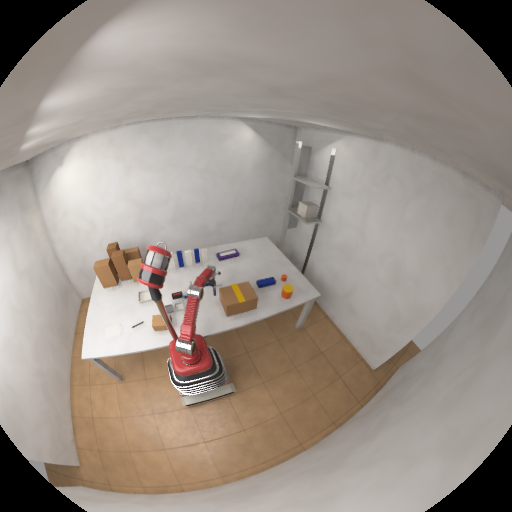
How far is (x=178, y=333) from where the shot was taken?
1491mm

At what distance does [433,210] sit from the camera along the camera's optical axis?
3.492ft

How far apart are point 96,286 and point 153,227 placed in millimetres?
1170

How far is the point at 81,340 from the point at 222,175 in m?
3.319

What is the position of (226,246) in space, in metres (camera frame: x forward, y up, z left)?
(2.693, 0.140, 0.434)

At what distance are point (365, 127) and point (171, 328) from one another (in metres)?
2.203

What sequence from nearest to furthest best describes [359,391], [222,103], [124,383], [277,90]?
[277,90] → [222,103] → [124,383] → [359,391]

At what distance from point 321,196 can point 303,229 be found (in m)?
0.675

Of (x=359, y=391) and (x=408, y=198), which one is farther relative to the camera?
(x=359, y=391)

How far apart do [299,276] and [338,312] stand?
35.55 inches

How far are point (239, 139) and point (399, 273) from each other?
2.561 meters

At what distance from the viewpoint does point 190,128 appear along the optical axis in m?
1.821

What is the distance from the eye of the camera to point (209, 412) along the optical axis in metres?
1.446

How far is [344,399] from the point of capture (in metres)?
1.593

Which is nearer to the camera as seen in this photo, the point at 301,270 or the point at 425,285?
the point at 425,285

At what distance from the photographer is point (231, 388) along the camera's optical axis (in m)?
1.607

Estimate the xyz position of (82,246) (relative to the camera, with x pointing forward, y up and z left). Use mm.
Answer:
(1895, 142, 2591)

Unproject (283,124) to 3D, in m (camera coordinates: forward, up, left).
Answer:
(2.263, 1.970, -0.412)

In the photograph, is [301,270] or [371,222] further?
[301,270]

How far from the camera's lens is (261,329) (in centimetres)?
243.7

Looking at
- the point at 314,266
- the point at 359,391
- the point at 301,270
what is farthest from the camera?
the point at 301,270

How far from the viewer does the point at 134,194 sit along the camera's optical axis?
197.0 centimetres

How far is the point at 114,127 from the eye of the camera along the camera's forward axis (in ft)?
4.423
